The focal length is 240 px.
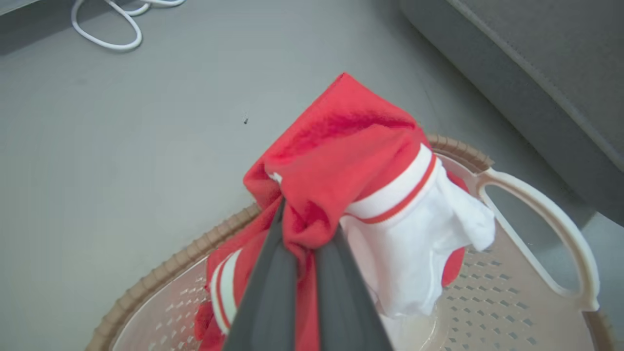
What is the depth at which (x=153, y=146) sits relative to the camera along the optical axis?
32.0cm

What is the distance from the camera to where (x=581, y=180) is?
28.5 centimetres

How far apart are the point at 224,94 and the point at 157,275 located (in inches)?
11.19

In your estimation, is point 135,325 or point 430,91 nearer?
point 135,325

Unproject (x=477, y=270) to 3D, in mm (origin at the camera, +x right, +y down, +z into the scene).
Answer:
(153, 95, 217)

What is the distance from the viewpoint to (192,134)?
1.088ft

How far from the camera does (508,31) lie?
26.5cm

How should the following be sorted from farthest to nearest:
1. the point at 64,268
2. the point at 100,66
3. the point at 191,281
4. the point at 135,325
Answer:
the point at 100,66 > the point at 64,268 > the point at 191,281 > the point at 135,325

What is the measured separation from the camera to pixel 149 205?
0.294 m

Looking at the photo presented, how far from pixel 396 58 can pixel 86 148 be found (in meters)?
0.495

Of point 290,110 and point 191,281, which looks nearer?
point 191,281

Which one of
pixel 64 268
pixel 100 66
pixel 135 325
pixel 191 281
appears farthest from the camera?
pixel 100 66

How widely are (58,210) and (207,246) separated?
28.2 centimetres

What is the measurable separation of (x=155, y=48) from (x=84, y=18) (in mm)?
143

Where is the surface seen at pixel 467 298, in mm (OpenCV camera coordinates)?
(158, 133, 237)

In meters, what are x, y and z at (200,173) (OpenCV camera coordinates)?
(-0.148, 0.008, 0.315)

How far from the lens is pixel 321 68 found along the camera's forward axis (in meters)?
0.394

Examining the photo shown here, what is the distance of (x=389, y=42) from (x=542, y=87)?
24.9 centimetres

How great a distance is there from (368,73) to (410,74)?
7.5cm

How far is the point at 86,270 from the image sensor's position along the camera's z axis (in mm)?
262

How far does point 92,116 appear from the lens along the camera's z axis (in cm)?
32.4

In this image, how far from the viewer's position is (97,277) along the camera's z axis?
26.2cm

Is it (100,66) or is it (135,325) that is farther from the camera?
(100,66)
